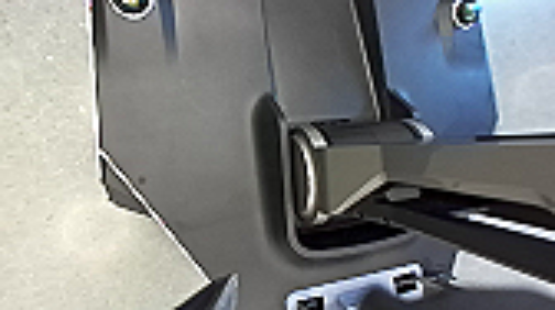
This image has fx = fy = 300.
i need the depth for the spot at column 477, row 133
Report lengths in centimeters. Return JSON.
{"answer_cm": 52.4}
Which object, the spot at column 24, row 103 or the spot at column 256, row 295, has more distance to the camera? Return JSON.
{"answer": "spot at column 24, row 103"}
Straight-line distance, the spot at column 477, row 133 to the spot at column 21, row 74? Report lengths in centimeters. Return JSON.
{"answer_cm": 87.4}
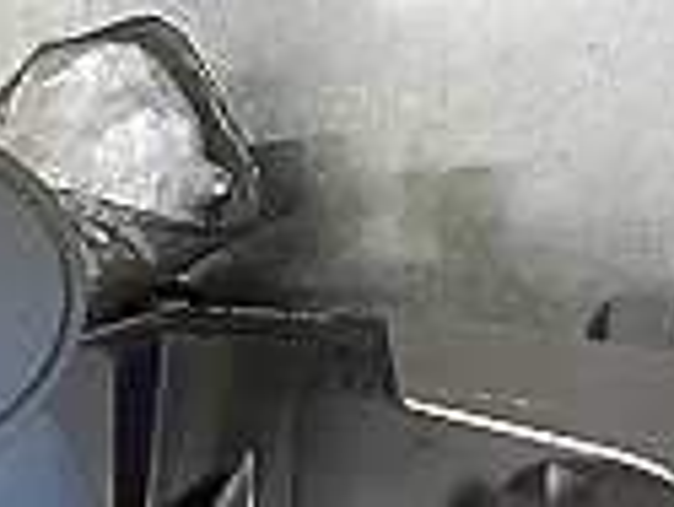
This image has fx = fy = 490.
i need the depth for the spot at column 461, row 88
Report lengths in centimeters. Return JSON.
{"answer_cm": 49.0}
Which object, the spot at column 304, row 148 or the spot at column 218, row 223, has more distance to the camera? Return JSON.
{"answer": "spot at column 304, row 148"}
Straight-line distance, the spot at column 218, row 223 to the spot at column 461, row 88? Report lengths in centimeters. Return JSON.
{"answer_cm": 27.7}
